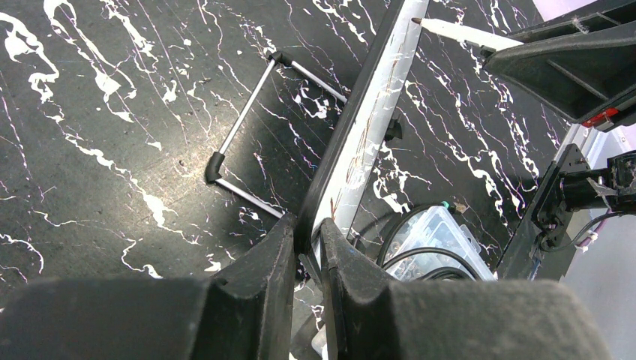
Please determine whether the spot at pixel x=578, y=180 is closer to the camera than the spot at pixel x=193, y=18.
no
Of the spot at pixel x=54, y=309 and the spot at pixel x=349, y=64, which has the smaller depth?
The spot at pixel x=54, y=309 is nearer the lens.
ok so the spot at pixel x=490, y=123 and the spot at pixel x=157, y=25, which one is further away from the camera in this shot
It's the spot at pixel x=490, y=123.
